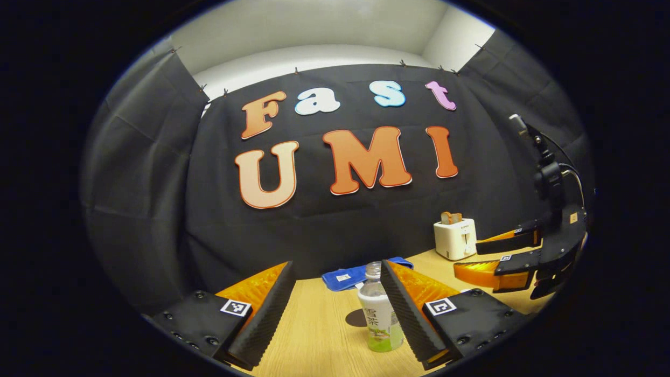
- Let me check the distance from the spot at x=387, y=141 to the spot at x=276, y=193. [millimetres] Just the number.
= 526
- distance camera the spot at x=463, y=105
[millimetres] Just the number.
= 678
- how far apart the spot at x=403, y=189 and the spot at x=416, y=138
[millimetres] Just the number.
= 296
